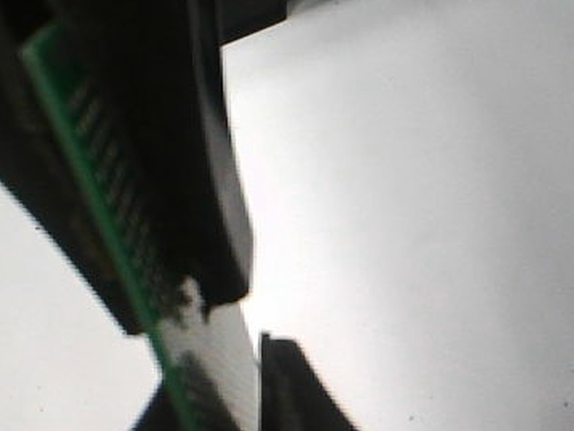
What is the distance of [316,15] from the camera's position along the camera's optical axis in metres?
0.370

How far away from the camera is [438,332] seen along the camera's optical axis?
285mm

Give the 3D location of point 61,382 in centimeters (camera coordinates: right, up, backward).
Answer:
(-8.8, -6.5, -30.5)

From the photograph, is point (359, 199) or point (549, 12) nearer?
point (359, 199)

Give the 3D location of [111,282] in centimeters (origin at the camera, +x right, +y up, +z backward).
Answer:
(-1.8, -0.7, -8.0)

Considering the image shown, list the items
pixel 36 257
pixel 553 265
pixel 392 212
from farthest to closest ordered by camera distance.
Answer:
pixel 36 257 > pixel 392 212 > pixel 553 265

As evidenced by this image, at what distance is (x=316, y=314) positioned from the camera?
297 millimetres

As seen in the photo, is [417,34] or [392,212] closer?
[392,212]

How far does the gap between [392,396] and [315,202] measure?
0.084m

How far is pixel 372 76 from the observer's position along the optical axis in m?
0.346

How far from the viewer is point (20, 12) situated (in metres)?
0.073

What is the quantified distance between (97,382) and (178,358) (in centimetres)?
23.1

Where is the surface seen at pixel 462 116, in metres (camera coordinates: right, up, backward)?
(0.071, 0.040, -0.326)

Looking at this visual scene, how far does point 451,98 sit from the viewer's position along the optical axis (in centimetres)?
33.2

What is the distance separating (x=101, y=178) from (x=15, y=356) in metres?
0.267

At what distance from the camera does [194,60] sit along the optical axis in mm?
77

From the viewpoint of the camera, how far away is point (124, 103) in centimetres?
7.7

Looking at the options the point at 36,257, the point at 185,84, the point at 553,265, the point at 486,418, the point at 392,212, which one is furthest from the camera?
the point at 36,257

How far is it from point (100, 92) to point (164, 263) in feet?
0.067

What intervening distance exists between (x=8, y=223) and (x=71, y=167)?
11.60 inches

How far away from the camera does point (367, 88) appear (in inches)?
13.52

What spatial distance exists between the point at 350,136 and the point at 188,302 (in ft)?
0.811

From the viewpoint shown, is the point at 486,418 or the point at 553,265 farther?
the point at 553,265
